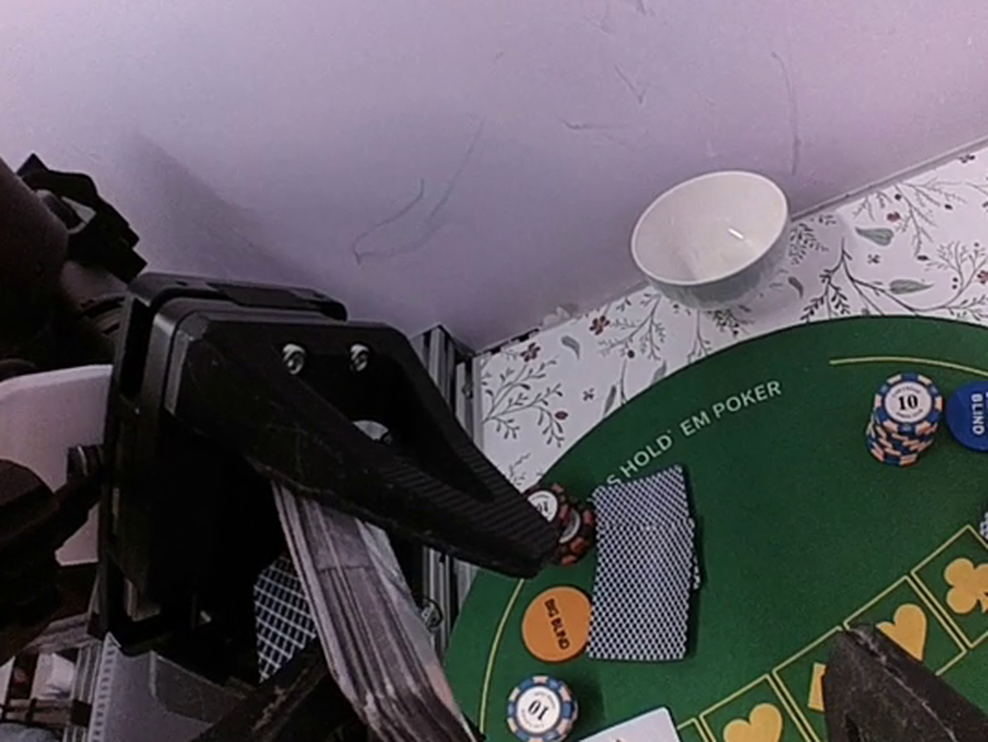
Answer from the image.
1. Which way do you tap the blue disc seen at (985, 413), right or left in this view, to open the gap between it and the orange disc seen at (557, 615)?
Right.
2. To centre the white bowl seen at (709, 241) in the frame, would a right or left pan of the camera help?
Right.
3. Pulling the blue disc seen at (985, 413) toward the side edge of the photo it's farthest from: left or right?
Left.
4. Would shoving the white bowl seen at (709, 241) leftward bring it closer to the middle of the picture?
Yes.
